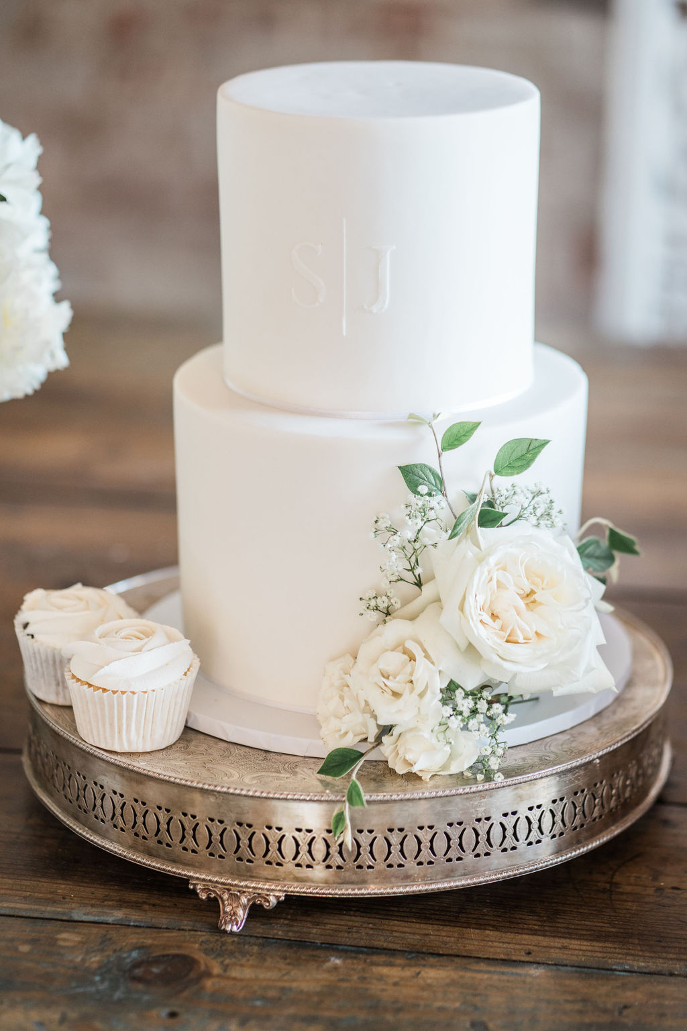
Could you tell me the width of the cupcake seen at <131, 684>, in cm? 6.5 centimetres
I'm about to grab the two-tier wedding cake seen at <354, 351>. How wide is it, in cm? 17.5 centimetres
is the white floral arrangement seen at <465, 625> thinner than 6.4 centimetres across no
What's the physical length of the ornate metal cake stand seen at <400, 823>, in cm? 28.7 centimetres
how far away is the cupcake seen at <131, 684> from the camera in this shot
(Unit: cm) 82.0 centimetres
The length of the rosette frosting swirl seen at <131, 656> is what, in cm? 6.0 centimetres
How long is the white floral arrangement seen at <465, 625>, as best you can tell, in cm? 20.5 centimetres
